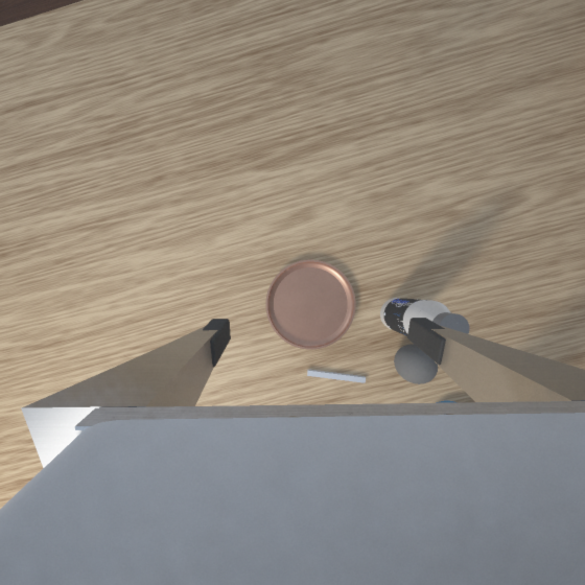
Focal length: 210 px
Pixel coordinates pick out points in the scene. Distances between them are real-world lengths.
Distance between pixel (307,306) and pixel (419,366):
17.8 centimetres
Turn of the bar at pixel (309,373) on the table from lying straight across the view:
7 deg
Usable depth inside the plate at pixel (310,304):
0.8 centimetres
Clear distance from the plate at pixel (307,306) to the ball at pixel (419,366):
7.9 centimetres
